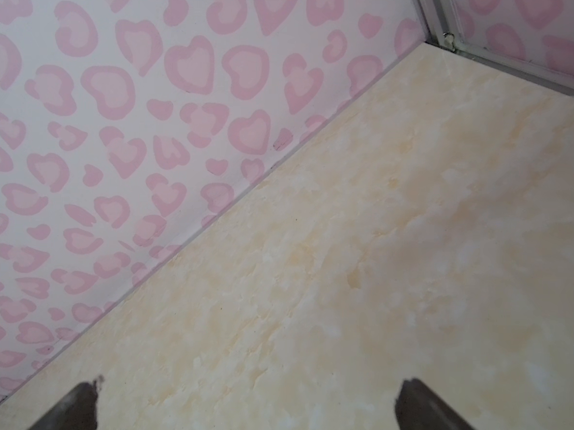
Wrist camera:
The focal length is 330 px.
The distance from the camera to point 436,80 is 16.9 inches.
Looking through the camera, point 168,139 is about 19.3 inches away.
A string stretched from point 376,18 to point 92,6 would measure 15.1 inches.
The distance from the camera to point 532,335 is 9.6 inches.
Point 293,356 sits 13.1 inches from the camera.
